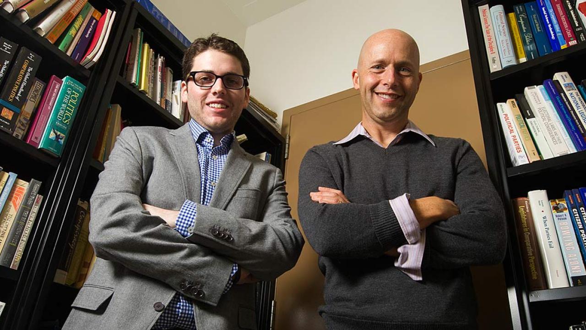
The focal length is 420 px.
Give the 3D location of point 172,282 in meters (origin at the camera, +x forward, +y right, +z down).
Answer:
(1.07, -0.31, 0.30)

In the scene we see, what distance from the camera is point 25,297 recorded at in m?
1.17

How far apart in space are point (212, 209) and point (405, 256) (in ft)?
1.77

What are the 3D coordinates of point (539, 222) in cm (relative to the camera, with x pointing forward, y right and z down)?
(128, 76, 18)

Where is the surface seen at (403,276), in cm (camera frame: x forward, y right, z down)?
(111, 29, 30)

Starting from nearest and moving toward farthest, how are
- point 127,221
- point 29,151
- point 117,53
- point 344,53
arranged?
point 127,221
point 29,151
point 117,53
point 344,53

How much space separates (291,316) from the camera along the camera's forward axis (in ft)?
6.75

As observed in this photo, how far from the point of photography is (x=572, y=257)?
3.99ft

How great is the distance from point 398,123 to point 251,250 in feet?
2.22

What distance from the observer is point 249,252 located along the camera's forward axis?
1151 millimetres

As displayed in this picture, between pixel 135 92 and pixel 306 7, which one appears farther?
pixel 306 7

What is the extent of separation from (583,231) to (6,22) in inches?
71.8

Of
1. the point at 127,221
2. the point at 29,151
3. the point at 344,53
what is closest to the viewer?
the point at 127,221

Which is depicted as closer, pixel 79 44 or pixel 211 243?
pixel 211 243

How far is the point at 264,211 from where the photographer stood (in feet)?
4.70

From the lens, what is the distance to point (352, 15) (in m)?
2.68

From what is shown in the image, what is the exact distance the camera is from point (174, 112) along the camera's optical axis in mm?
1884

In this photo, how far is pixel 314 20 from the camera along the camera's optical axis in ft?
9.41

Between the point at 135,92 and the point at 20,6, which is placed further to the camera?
the point at 135,92

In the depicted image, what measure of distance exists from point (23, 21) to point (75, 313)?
2.89 ft

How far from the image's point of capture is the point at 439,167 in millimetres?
1288

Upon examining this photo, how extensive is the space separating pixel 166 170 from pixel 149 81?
64 centimetres

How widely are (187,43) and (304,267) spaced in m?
1.24
